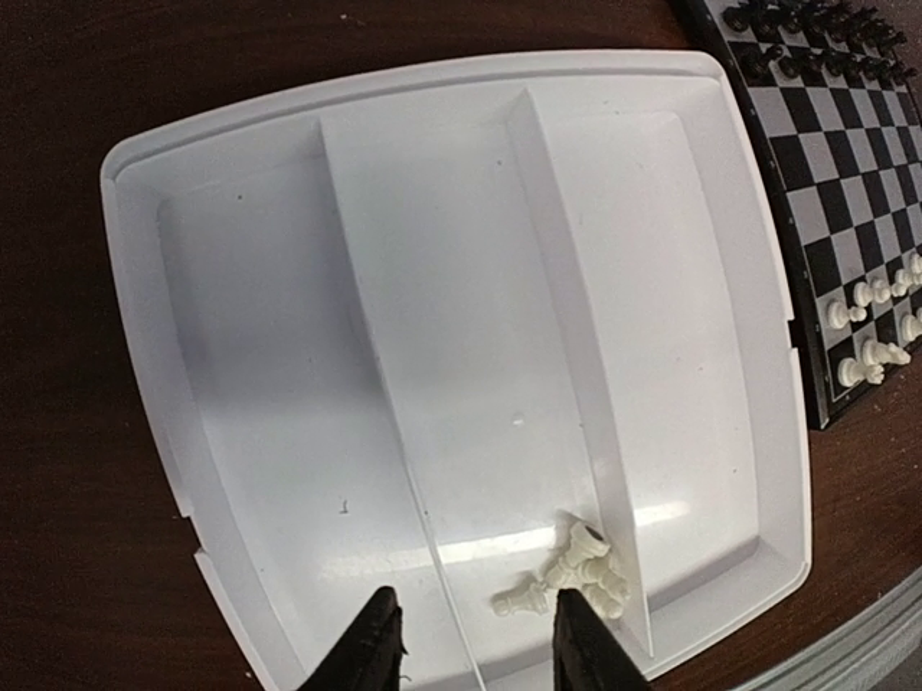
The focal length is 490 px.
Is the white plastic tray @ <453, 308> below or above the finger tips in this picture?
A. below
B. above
B

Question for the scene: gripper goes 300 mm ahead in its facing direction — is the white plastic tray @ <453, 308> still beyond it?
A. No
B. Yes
A

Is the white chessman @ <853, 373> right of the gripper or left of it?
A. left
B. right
B

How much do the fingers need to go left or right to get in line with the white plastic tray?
11 mm to the left

